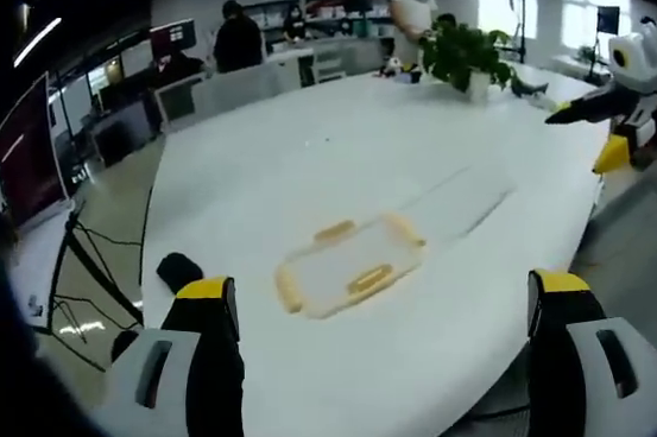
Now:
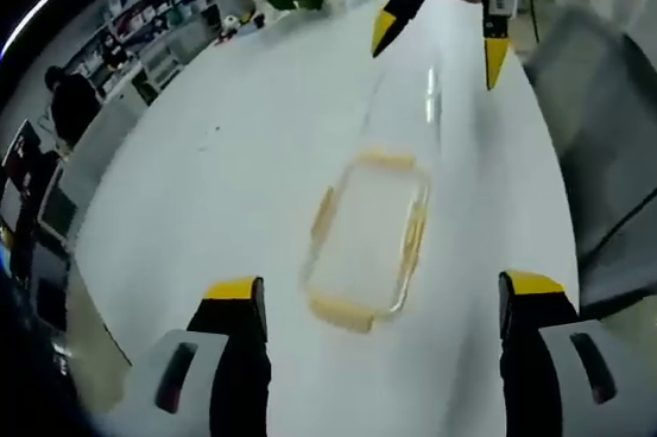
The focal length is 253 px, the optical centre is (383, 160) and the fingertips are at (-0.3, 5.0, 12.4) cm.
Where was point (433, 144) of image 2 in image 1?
[446, 241]
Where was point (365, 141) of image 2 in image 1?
[404, 211]
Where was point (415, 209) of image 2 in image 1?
[384, 268]
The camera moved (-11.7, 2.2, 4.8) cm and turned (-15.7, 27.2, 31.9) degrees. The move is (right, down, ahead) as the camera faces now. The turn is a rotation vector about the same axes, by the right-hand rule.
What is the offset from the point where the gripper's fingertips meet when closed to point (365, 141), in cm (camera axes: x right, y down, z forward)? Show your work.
Same point in image 1: (404, 211)
Lens distortion: small
Corrected for the turn = (404, 211) rotated by (15.7, -27.2, -31.9) degrees = (291, 159)
Disparity in x = 291 - 365 = -74 px
Pixels from centre = 291 - 383 = -92 px
Depth = (focal length * move right - pixels from centre * move ahead) / disparity = (253 * (-11.7) - (-92) * 4.8) / (-74) = (-2960.1 - (-441.6)) / (-74) = -2518.5 / (-74) = 34.0 cm
Right of the camera = (x - centre x) * depth / focal length = (365 - 383) * 34.0 / 253 = -2.4 cm
Down from the camera = (y - centre y) * depth / focal length = (141 - 160) * 34.0 / 253 = -2.6 cm
Offset = (right, down, depth) - fingertips = (-2.4, -2.6, 34.0) - (-0.3, 5.0, 12.4) = (-2.1, -7.6, 21.6) cm
Between the fingers? no
